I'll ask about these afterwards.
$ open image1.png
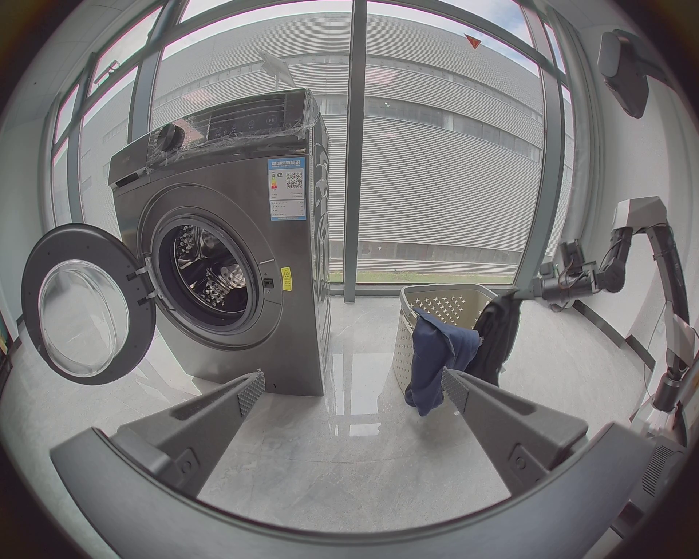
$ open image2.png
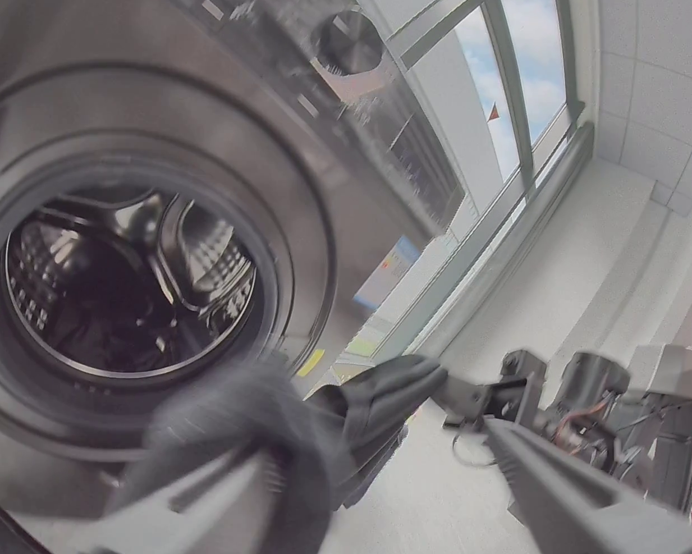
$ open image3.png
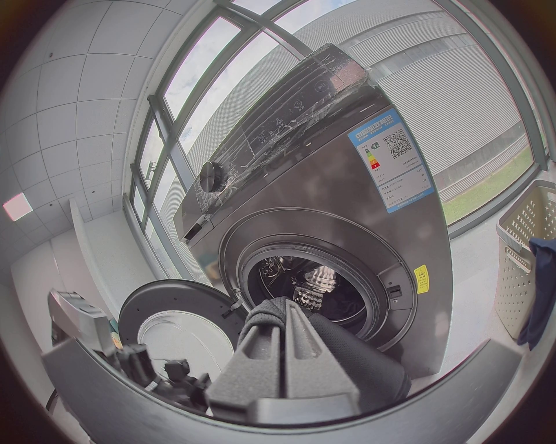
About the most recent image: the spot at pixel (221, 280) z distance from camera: 41 centimetres
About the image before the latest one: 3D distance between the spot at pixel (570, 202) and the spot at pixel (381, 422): 284 centimetres
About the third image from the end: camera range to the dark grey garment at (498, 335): 41 centimetres
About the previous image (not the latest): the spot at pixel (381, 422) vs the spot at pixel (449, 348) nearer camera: The spot at pixel (381, 422)
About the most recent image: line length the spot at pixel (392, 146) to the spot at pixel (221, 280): 48 centimetres
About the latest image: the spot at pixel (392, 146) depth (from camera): 14 centimetres
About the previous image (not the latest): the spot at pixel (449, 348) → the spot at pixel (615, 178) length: 219 centimetres
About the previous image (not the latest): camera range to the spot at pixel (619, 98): 133 centimetres
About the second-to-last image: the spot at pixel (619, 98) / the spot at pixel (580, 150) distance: 61 centimetres
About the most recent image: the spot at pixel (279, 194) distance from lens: 22 centimetres
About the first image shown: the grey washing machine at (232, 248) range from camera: 35 centimetres
